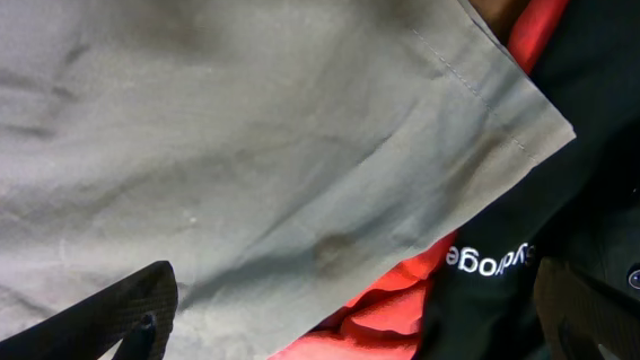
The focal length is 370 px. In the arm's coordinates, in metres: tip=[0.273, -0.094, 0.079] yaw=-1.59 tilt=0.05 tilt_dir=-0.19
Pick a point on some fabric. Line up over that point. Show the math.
Fabric: at (269, 115)
Spot straight below the gripper: (351, 157)
Offset right in the image ~ -0.039 m
Offset up in the image ~ 0.021 m
Image right, in the arm's axes = (cos(yaw), sin(yaw)) = (cos(-1.59), sin(-1.59)) = (-0.019, -1.000)
Image up, in the arm's axes = (-sin(yaw), cos(yaw)) = (1.000, -0.019)
Move = offset right * image right + offset up * image up = -0.039 * (-0.019, -1.000) + 0.021 * (1.000, -0.019) = (0.022, 0.039) m
New position = tip + move = (0.273, -0.094) + (0.022, 0.039) = (0.295, -0.055) m
Length of the move = sqrt(0.022**2 + 0.039**2) = 0.045 m
Lined up to begin with (within 0.02 m)? 0.045 >= 0.02, so no
